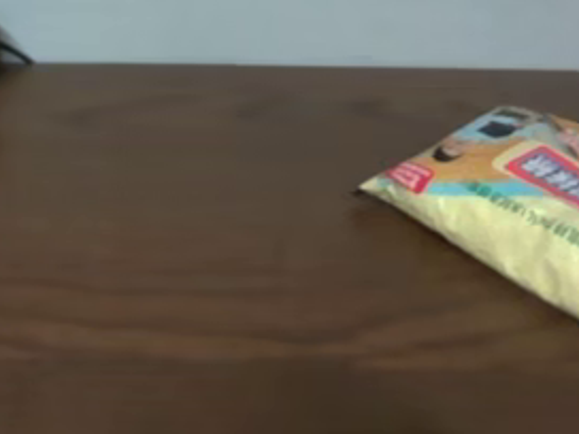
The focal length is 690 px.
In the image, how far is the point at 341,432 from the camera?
0.30m

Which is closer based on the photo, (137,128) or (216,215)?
(216,215)

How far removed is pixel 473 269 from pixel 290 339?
0.388 feet

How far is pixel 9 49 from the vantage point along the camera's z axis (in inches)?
23.19

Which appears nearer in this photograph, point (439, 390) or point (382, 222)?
point (439, 390)

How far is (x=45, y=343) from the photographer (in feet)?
1.08

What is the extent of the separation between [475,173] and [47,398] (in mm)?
252

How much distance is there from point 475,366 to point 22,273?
0.779 ft

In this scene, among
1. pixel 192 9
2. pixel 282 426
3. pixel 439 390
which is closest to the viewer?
pixel 282 426

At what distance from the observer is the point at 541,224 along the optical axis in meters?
0.37

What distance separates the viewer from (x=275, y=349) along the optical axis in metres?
0.34

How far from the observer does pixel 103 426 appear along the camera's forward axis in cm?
29.5

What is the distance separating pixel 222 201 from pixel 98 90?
0.632ft

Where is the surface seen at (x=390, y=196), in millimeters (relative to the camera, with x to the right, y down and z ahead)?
(59, -13, 416)

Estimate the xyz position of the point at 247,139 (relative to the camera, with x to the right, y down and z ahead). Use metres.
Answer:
(-0.031, -0.057, 0.501)

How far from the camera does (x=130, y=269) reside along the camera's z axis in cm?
37.8

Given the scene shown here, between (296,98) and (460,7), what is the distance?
160 mm

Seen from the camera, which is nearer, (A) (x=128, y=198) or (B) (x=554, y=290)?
(B) (x=554, y=290)

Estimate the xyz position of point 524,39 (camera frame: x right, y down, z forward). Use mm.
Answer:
(199, -152, 597)

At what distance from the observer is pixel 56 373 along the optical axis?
31.5 cm

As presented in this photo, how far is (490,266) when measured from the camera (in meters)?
0.40

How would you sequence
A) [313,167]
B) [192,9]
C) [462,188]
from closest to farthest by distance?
1. [462,188]
2. [313,167]
3. [192,9]

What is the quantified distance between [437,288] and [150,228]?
0.546 feet
